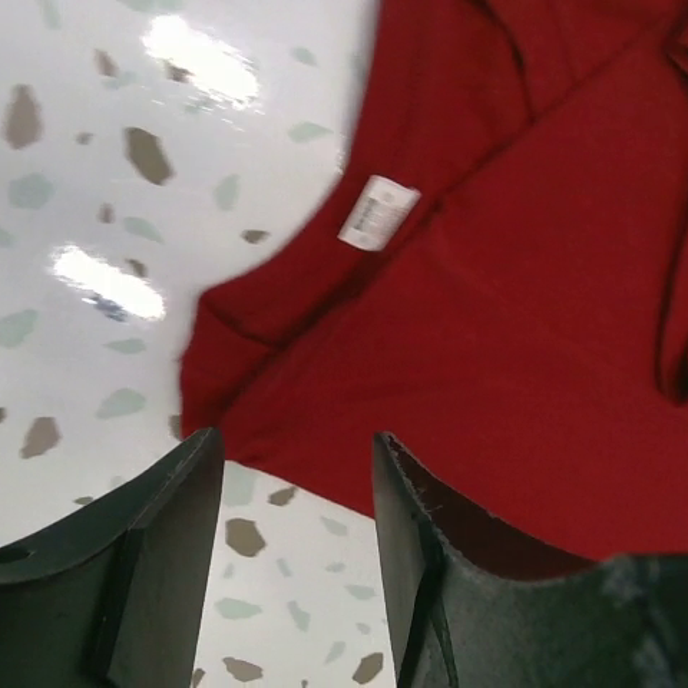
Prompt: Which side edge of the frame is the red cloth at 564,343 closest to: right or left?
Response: right

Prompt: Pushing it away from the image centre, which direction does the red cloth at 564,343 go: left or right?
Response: right

